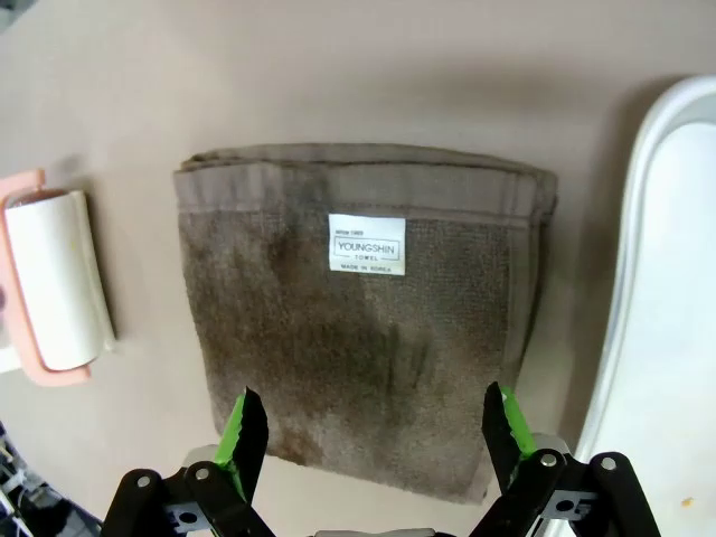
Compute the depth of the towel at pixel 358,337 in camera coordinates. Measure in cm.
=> 17.5 centimeters
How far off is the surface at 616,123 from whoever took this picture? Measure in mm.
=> 126 millimeters
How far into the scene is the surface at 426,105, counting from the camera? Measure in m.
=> 0.147 meters
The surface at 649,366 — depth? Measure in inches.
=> 5.7 inches
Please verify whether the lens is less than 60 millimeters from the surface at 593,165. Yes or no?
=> no
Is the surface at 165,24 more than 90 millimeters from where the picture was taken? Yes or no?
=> yes
